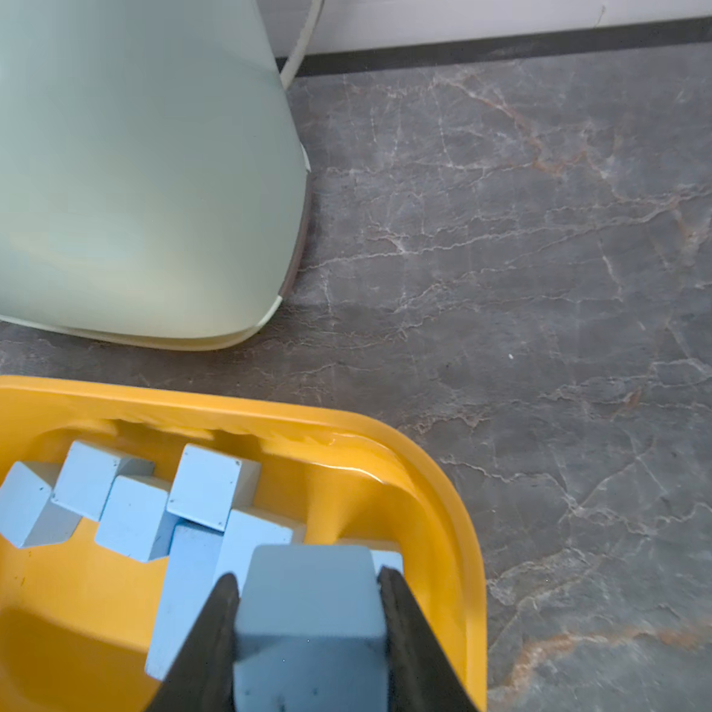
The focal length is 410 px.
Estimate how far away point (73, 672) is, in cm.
20.5
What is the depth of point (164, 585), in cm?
19.0
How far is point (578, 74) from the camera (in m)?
0.23
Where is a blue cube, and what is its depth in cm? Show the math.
Position in the image: (308, 622)
Edge pixels: (236, 635), (386, 635)
Size in pixels = 386 - 236 = 150 px
Real size ≈ 2.8 cm
Depth = focal length * real size / size in pixels = 410 * 2.8 / 150 = 7.7 cm
